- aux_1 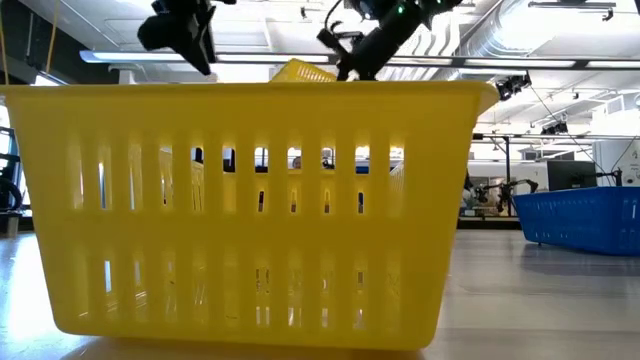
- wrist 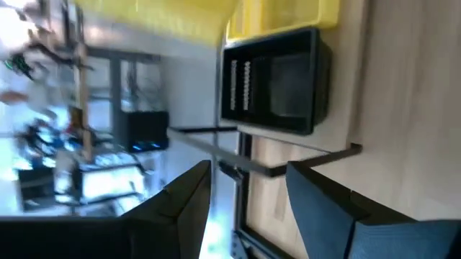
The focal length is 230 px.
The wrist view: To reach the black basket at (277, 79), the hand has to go right.
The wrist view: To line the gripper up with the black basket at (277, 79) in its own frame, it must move 0.9 centimeters up.
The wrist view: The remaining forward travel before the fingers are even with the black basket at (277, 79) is 26.0 centimeters.
